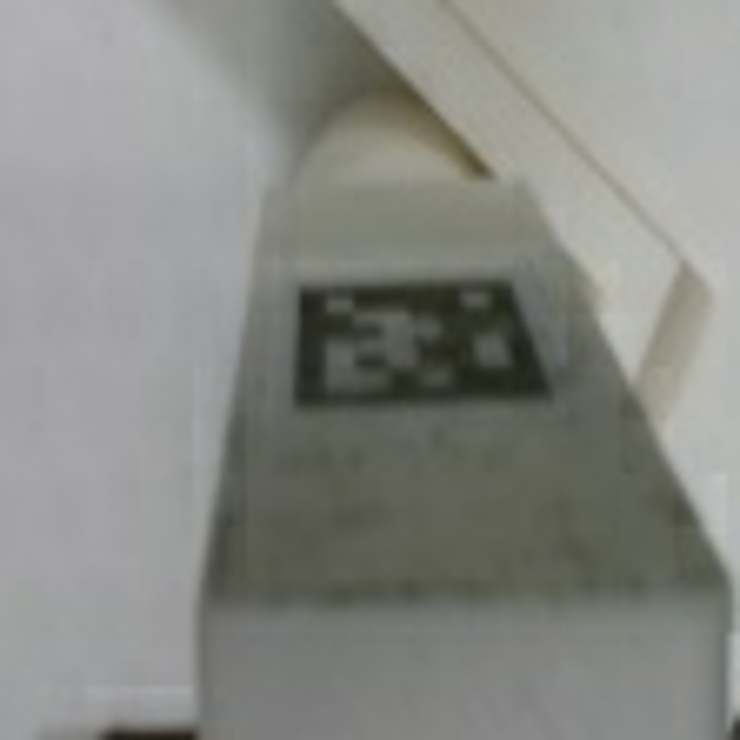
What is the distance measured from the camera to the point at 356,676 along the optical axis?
63 millimetres

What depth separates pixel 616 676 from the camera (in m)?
0.064

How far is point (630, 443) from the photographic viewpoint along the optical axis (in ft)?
0.249

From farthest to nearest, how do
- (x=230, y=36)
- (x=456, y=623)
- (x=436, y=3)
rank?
(x=230, y=36)
(x=436, y=3)
(x=456, y=623)

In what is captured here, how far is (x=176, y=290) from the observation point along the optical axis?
5.89 inches

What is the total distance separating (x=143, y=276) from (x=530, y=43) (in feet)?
0.196

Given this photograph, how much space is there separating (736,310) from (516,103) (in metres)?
0.030

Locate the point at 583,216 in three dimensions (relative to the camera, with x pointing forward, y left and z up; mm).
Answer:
(124, -25, 10)

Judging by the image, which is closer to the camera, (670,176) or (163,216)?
(670,176)

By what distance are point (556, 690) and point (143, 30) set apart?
0.321ft

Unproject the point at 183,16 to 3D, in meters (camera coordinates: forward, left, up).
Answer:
(0.144, 0.026, 0.027)

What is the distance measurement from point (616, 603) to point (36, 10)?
106mm

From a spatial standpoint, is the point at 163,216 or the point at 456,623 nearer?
the point at 456,623

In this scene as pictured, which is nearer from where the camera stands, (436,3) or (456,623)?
(456,623)

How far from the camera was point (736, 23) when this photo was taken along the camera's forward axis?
12.1cm

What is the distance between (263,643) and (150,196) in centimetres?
9.1

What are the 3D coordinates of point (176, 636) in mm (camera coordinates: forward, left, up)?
(158, 29, -22)

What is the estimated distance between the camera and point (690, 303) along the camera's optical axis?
4.98 inches

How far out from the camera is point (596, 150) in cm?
12.3

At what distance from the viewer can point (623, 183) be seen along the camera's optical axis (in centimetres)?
12.4

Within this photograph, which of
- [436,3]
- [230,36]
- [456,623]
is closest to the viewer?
[456,623]

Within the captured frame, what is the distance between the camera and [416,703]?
0.063m
